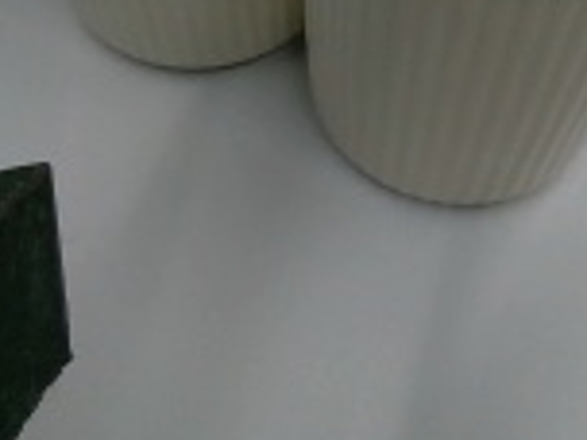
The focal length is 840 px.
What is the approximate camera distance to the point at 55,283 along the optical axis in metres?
0.090

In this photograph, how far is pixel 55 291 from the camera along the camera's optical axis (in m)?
0.090

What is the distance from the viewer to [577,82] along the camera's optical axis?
17.7 cm

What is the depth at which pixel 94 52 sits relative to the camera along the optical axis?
0.260 metres

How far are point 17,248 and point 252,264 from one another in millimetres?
146

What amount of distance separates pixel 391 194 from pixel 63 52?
110 millimetres

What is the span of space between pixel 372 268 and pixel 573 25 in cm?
9.3

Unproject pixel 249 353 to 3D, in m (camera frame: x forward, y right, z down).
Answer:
(0.218, -0.011, 0.033)

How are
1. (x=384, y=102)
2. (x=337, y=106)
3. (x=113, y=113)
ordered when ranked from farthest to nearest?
(x=113, y=113) → (x=337, y=106) → (x=384, y=102)

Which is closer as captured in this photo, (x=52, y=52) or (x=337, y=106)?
(x=337, y=106)

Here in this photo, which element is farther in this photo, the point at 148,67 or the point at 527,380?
the point at 148,67

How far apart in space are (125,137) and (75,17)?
0.161ft

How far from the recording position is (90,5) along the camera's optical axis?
23.8 cm

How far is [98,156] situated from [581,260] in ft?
0.454

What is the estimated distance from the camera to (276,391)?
0.699 ft

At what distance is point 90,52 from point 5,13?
0.108 ft

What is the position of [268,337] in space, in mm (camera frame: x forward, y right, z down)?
(219, -6, 30)

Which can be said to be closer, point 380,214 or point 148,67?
point 380,214

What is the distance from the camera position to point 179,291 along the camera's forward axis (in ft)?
0.740

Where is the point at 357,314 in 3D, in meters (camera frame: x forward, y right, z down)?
(0.221, 0.017, 0.024)

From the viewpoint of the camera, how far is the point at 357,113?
0.691 ft

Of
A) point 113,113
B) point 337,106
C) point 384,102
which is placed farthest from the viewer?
point 113,113

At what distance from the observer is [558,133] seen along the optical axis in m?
0.197
